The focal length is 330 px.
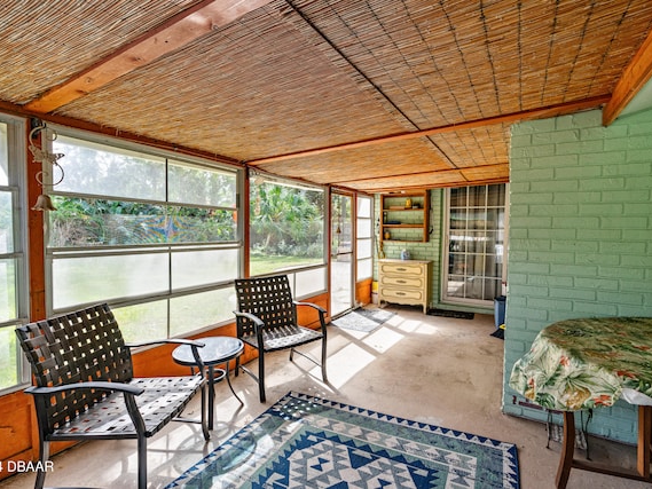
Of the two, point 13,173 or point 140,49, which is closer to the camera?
point 140,49

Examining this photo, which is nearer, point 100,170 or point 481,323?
point 100,170

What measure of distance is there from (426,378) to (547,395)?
1646 mm

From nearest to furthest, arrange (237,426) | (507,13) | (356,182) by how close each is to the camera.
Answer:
(507,13) → (237,426) → (356,182)

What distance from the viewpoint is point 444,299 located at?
6.01 m

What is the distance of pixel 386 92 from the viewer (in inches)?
72.2

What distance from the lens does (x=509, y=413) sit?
100 inches

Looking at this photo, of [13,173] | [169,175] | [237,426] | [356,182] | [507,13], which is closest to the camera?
[507,13]

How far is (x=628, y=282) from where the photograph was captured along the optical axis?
7.18 feet

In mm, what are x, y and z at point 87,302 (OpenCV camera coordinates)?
(-1701, 417, 2361)

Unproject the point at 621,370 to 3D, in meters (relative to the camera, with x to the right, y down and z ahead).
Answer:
(1.28, 0.54, 1.41)

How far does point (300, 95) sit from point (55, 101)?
54.3 inches

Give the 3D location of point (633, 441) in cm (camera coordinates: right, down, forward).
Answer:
(204, 131, 218)

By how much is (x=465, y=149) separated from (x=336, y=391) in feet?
8.34

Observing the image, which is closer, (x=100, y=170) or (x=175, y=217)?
(x=100, y=170)

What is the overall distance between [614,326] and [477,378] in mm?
1468

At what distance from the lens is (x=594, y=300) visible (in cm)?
227

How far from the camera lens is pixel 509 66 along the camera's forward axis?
1.58m

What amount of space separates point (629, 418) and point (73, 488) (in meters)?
3.44

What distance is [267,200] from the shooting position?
405 centimetres

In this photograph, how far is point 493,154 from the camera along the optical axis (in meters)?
3.32

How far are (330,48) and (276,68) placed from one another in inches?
11.7

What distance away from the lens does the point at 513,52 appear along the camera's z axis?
1.45 metres
